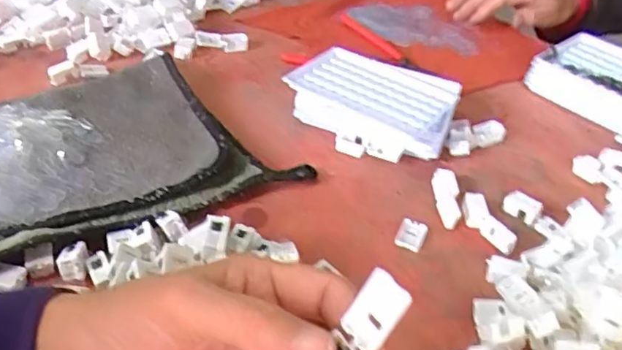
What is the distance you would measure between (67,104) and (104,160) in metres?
0.081

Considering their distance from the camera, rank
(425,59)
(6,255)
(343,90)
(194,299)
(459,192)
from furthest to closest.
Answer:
(425,59) > (343,90) > (459,192) > (6,255) > (194,299)

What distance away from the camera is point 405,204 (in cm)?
45.6

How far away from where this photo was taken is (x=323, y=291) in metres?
0.234

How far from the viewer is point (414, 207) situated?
0.455 meters

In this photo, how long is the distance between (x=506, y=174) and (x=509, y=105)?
0.419 ft

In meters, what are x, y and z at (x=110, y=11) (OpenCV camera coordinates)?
(-0.222, -0.181, 0.622)

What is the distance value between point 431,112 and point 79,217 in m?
0.300

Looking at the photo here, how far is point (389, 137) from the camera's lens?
47.4cm

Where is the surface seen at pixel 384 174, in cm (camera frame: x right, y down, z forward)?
(6.0, 0.0, 48.0)

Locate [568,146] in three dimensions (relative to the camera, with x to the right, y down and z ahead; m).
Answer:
(0.228, -0.025, 0.535)

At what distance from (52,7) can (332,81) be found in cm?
32.8

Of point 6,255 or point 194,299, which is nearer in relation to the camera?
point 194,299

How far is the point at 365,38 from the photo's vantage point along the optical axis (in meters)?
0.669

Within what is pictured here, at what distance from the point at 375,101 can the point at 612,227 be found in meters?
0.207

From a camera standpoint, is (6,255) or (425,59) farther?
(425,59)

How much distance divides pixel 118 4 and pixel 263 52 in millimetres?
166

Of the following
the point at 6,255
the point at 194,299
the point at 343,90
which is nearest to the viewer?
the point at 194,299

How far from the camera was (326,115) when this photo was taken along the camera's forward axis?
50.1 cm

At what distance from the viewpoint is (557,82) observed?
588 mm

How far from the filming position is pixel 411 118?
0.497 m

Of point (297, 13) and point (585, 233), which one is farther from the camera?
point (297, 13)

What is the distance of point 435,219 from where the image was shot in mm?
446
